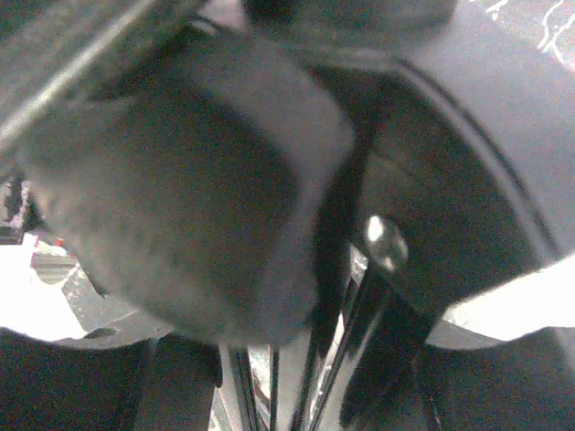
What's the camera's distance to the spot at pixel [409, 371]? Around 6.3 cm.
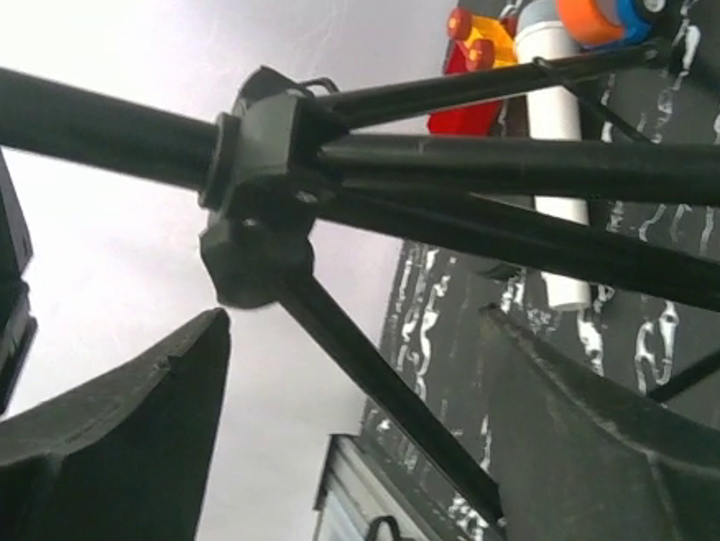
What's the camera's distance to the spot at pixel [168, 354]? Around 11.4 cm.
